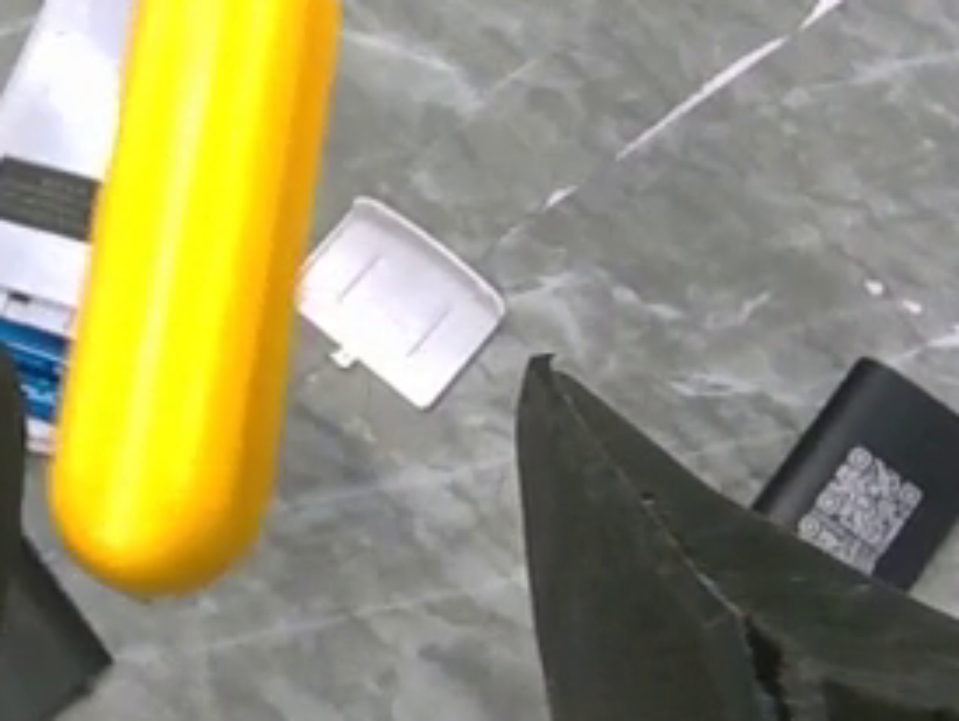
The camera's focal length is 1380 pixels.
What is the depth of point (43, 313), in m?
0.343
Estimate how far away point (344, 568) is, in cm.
33.4
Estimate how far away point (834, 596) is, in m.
0.087
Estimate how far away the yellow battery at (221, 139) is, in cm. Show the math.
Actual span ≈ 1.8 cm
Edges: (120, 124), (321, 155)
Span in pixels = √((321 − 120)² + (155 − 124)²) = 203 px
Distance from the camera = focal length × actual span ÷ span in pixels = 1380 × 1.8 ÷ 203 = 12.2 cm
